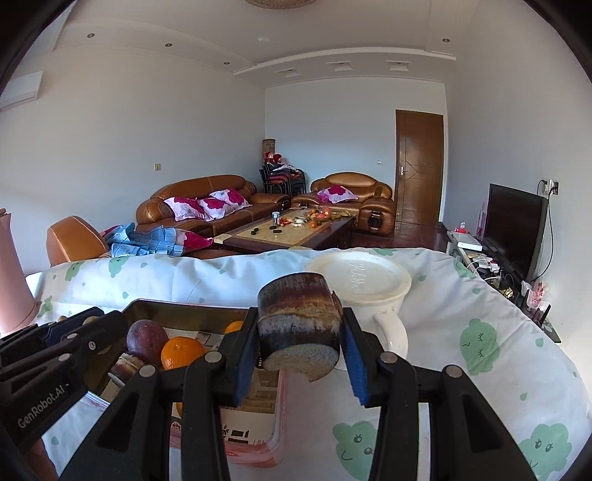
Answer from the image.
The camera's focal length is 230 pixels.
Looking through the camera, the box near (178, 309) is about 23.6 cm away.
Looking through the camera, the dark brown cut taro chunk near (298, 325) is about 9.0 cm away.
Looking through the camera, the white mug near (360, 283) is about 19.6 cm away.
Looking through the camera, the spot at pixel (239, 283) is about 29.2 cm away.
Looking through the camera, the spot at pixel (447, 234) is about 179.0 cm away.
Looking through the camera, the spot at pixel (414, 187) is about 365.0 cm away.
